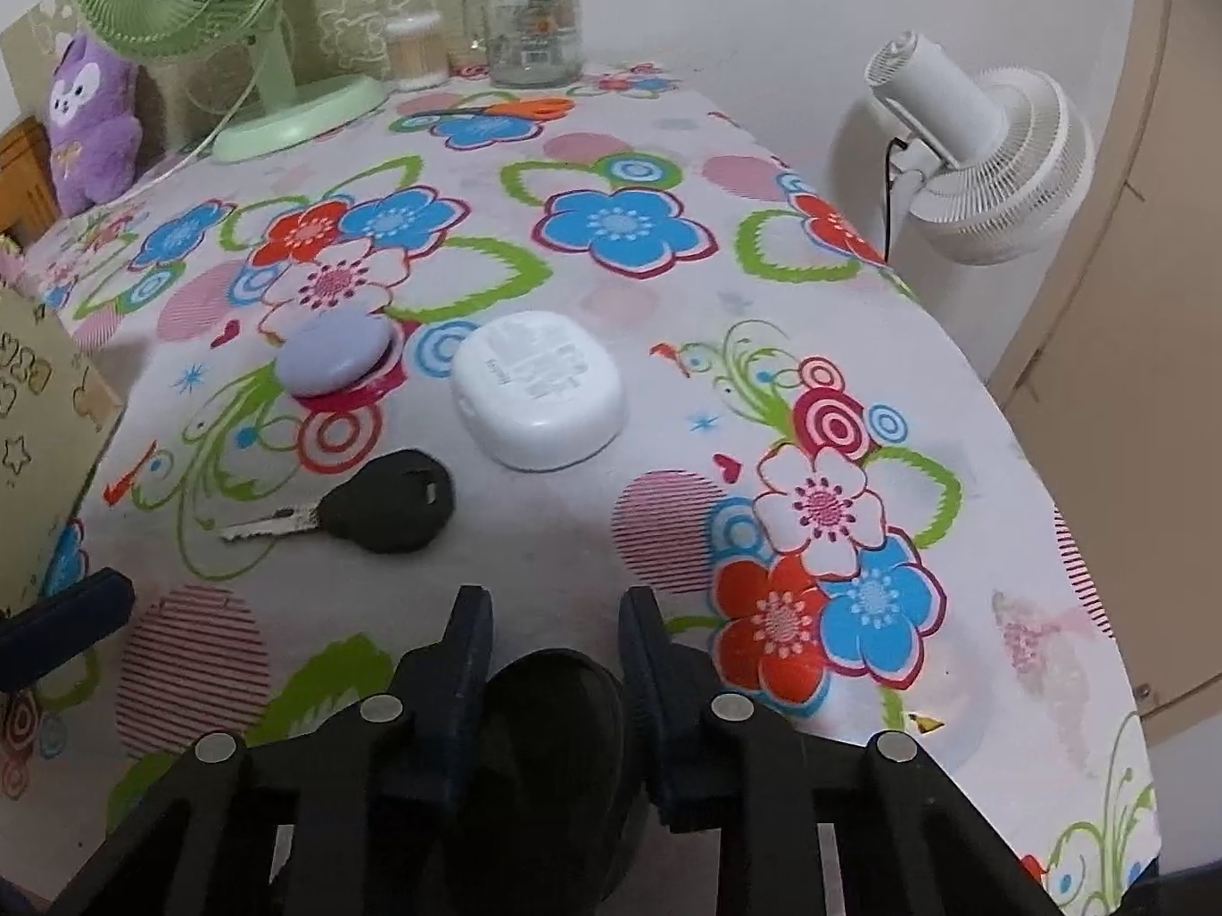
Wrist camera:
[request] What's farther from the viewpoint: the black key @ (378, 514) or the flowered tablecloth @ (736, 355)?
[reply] Looking at the black key @ (378, 514) and the flowered tablecloth @ (736, 355), the one further back is the flowered tablecloth.
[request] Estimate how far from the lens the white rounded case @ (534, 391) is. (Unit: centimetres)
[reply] Looking through the camera, the white rounded case @ (534, 391) is about 14.5 cm away.
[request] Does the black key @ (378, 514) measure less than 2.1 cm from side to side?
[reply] Nope.
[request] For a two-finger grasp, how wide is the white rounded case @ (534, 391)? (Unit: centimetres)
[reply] Side to side, the width of the white rounded case @ (534, 391) is about 4.5 cm.
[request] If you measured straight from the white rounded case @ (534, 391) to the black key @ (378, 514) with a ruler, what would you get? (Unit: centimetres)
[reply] Between the white rounded case @ (534, 391) and the black key @ (378, 514), the distance is 5.3 cm.
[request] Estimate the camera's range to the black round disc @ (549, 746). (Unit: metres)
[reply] The black round disc @ (549, 746) appears at a camera distance of 0.096 m.
